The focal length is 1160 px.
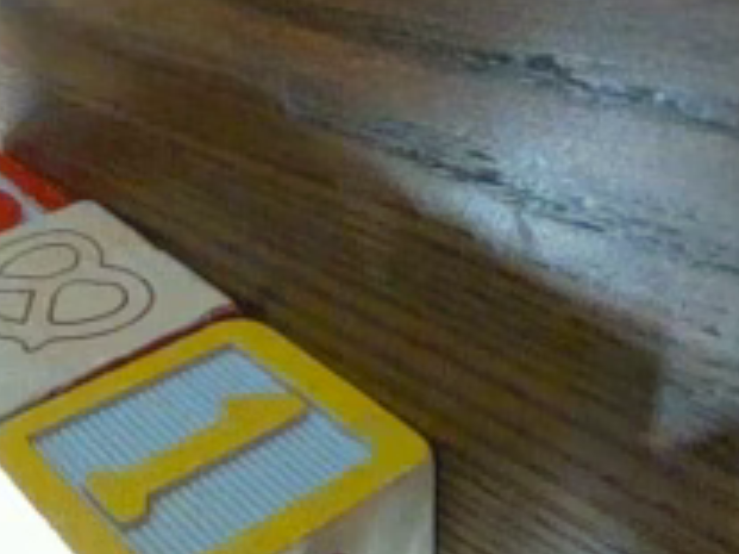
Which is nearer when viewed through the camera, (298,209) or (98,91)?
(298,209)

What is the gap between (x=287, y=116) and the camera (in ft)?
0.329

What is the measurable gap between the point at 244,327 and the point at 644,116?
56 mm

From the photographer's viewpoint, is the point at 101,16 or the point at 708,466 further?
the point at 101,16

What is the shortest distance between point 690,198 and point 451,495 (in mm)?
43

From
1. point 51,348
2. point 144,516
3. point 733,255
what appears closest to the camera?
point 733,255

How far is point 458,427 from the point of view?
0.098 m

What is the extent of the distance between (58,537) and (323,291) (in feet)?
0.106

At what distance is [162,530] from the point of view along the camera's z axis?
0.304 feet

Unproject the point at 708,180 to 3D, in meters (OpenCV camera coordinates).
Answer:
(0.020, -0.006, 0.068)

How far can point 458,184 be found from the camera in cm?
8.6

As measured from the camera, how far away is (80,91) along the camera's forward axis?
132 mm

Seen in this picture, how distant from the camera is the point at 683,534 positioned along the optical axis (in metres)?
0.081

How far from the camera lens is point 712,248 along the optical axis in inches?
2.75

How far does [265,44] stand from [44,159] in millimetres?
61

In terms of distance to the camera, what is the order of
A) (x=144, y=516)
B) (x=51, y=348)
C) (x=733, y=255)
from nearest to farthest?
(x=733, y=255) < (x=144, y=516) < (x=51, y=348)

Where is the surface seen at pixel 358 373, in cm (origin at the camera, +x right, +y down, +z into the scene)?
(-0.1, 0.9, 10.7)

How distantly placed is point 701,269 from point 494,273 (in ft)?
0.063

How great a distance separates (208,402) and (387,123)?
3.2 cm

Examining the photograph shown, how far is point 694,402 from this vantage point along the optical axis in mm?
75

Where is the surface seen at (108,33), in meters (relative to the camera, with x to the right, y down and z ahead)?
(-0.027, -0.025, 0.122)

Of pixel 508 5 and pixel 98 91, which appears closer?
pixel 508 5

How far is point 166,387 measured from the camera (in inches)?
4.23
